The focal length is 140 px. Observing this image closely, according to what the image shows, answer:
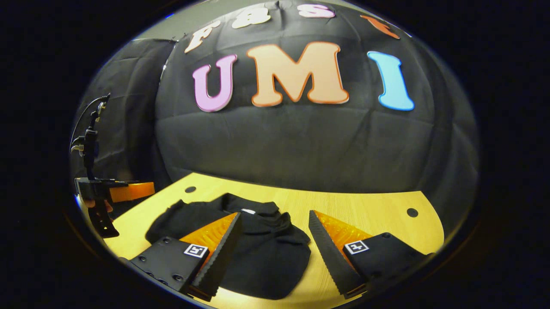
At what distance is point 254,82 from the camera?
461 mm

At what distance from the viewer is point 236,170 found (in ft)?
2.069

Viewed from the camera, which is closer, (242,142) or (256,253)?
(256,253)

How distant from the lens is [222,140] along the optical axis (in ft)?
1.955

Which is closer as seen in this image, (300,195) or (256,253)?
(256,253)

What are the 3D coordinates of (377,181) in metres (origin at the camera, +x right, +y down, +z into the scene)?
(0.414, 0.062, 0.444)

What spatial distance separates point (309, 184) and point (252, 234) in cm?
34.8

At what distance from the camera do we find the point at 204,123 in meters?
0.591

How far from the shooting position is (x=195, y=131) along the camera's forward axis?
62.5cm

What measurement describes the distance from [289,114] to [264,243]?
17.95 inches

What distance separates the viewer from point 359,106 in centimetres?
38.0

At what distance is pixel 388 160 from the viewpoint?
40.4 cm

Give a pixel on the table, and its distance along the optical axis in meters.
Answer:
(365, 210), 0.316 meters

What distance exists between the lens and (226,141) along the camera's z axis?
23.25 inches

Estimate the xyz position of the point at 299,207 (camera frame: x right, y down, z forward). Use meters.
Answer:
(0.077, 0.124, 0.378)

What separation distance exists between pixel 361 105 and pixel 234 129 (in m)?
0.503

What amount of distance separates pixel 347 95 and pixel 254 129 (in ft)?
1.254
